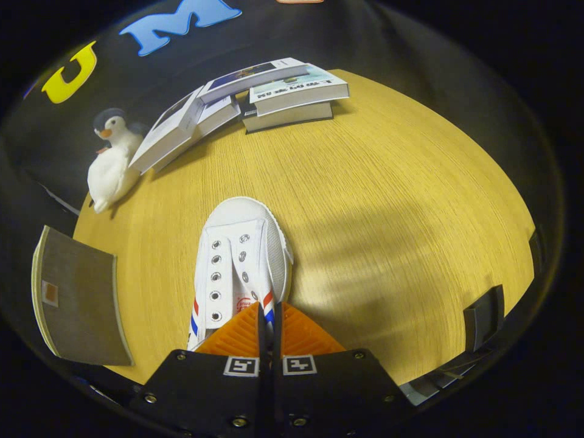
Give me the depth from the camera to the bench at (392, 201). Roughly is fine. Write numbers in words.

twenty-one centimetres

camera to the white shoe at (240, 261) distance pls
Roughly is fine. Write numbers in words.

sixteen centimetres

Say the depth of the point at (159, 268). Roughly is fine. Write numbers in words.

twenty-five centimetres

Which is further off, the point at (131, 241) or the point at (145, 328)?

the point at (131, 241)

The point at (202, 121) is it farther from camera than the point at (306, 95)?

yes

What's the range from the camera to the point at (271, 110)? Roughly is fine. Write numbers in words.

twenty-eight centimetres

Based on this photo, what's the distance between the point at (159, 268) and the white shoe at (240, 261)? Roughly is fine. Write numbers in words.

nineteen centimetres

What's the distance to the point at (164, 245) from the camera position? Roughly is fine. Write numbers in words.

twenty-six centimetres

